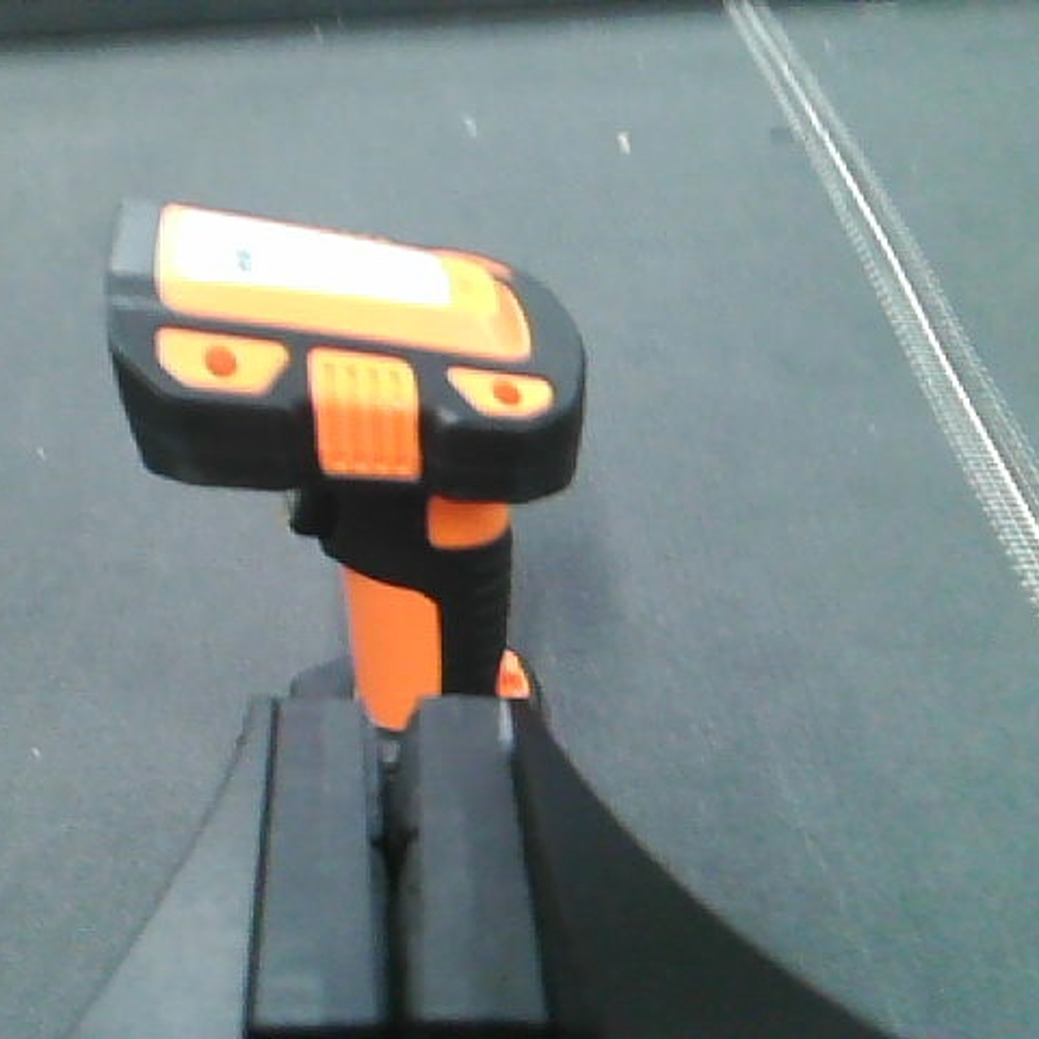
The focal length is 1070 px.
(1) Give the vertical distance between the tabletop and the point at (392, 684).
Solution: It's 50 mm up.
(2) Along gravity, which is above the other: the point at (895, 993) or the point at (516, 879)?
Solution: It's the point at (516, 879).
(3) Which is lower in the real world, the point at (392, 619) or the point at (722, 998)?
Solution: The point at (392, 619) is lower.
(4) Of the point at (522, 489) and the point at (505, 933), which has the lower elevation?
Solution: It's the point at (522, 489).
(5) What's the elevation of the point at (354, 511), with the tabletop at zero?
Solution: It's 120 mm up.
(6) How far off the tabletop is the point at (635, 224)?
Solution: It's 0 mm up.
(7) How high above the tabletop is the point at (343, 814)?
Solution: Its height is 211 mm.
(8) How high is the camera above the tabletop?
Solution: It's 296 mm up.
